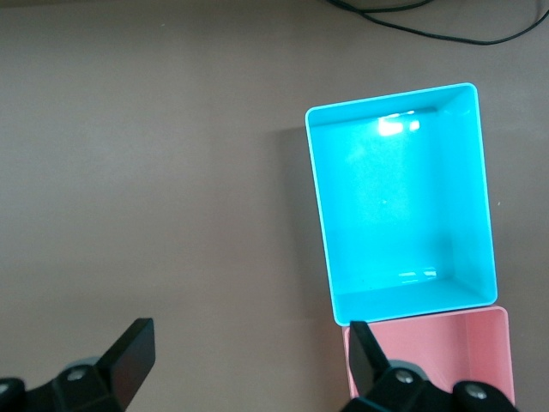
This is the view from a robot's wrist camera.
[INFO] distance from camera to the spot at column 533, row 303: 22.7 inches.
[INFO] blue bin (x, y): column 403, row 207
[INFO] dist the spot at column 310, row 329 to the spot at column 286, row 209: 8.6 inches.
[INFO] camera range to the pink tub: 22.9 inches.
